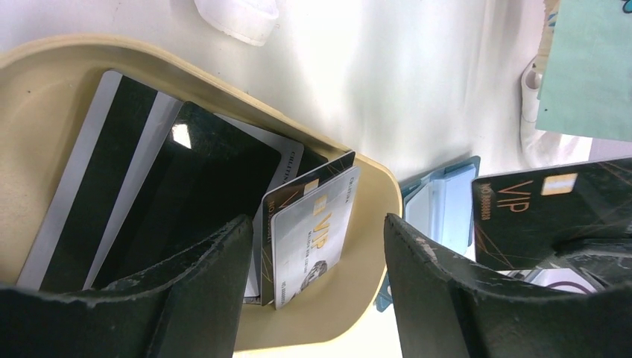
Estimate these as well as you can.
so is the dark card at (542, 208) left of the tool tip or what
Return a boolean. false
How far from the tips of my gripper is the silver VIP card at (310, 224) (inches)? approx. 0.3 in
